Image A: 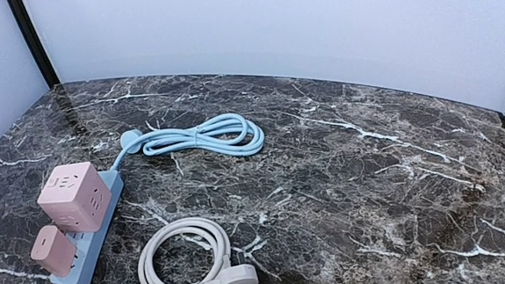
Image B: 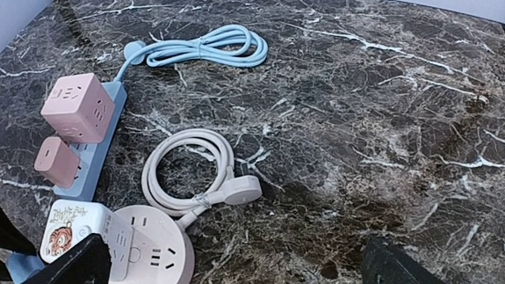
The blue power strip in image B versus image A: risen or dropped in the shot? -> Risen.
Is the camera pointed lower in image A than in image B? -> No.
